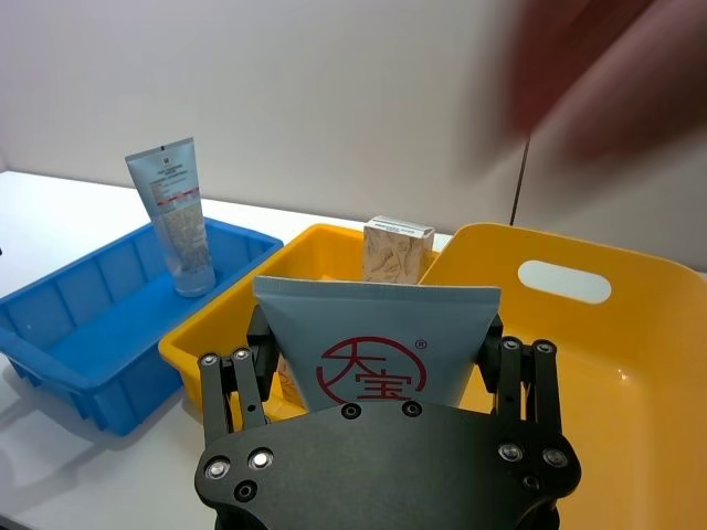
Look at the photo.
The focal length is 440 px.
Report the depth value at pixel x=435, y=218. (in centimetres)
about 54.4cm
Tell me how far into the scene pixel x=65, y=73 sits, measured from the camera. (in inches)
about 24.3in
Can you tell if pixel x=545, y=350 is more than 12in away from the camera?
no
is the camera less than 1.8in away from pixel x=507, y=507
no
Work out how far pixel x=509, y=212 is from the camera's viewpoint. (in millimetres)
about 506mm
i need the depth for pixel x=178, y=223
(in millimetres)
about 411mm
